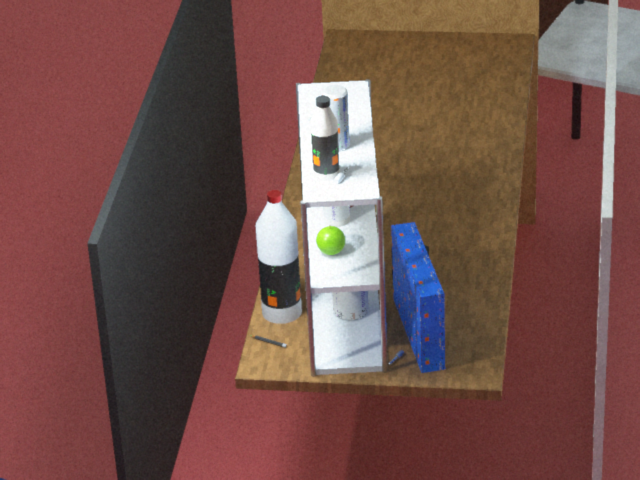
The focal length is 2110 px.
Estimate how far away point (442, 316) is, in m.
4.380
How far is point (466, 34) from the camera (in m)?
5.672
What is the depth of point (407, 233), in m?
4.536
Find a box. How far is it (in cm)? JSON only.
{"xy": [418, 297], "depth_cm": 435.8}
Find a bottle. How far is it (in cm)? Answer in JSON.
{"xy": [324, 141], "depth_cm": 422.6}
